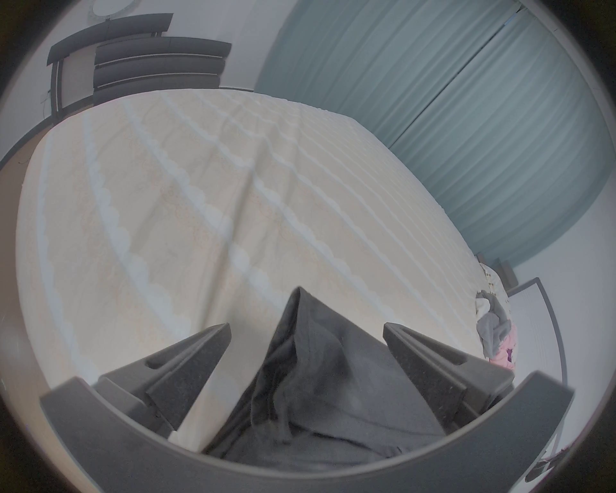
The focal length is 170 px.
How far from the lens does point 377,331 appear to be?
163mm

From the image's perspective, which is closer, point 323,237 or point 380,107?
point 323,237

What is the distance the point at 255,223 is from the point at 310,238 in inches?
2.41

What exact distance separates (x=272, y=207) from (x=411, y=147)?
1.46 m

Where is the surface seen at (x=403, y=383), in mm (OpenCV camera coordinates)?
(97, 139, 124)

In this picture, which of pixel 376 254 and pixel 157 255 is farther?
pixel 376 254

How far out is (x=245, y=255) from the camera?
136 mm

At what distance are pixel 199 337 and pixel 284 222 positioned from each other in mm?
132

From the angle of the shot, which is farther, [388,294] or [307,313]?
[388,294]

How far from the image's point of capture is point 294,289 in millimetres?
144

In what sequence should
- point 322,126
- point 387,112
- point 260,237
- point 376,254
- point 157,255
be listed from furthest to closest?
point 387,112 > point 322,126 > point 376,254 > point 260,237 > point 157,255

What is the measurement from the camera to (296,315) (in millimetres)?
130

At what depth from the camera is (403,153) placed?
3.728 feet

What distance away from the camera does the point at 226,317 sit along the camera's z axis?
0.10 m

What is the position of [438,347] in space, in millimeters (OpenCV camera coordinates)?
(54, 42, 51)

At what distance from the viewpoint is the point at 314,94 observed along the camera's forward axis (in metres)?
1.22

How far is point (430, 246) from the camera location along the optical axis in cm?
37.6

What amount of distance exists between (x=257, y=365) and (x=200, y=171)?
0.618 ft

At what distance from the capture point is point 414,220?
0.41 m

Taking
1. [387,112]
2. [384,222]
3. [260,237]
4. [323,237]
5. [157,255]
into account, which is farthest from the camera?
[387,112]

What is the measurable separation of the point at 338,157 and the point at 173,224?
35.0 centimetres

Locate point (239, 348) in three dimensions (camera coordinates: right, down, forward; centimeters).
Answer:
(-4.7, 7.1, 10.0)

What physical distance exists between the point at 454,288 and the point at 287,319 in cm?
46.9
